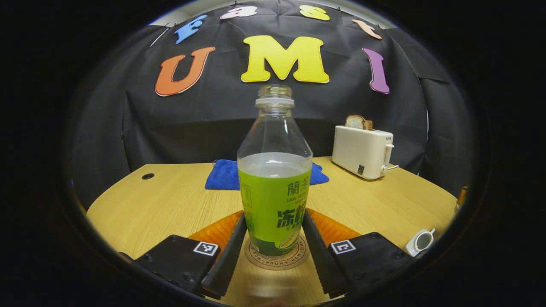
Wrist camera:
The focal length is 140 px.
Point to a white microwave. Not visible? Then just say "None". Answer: None
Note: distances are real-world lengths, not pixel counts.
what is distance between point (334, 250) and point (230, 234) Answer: It's about 8.0 centimeters.
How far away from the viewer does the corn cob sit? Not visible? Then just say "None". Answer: None
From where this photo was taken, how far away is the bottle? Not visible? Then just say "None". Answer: Estimated at 8.5 centimeters.
